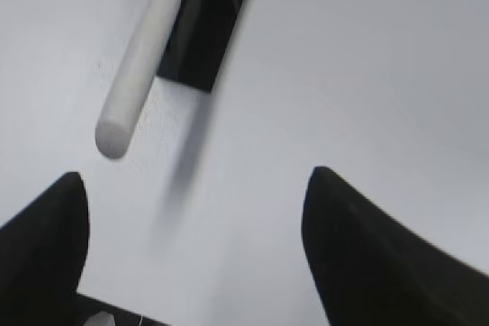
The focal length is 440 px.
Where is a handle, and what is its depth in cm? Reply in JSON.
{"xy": [135, 73], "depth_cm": 22.3}
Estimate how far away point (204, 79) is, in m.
0.374
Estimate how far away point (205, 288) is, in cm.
34.2
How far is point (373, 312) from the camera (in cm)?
8.3
